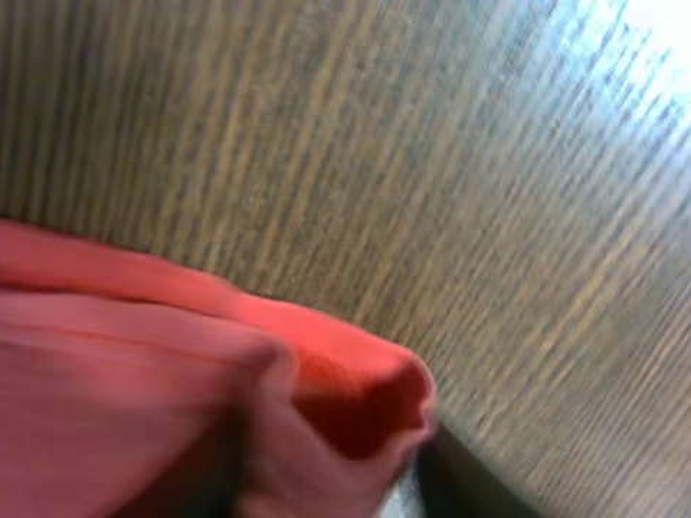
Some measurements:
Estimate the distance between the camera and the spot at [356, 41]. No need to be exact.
around 0.07m
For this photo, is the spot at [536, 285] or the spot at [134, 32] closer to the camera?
the spot at [134, 32]
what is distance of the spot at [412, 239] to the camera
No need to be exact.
around 0.08m
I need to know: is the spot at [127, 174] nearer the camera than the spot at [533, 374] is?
yes
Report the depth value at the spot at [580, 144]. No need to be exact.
around 0.08m
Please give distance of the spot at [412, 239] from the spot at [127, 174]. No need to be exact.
around 0.05m
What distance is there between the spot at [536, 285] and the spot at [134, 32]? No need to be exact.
around 0.08m
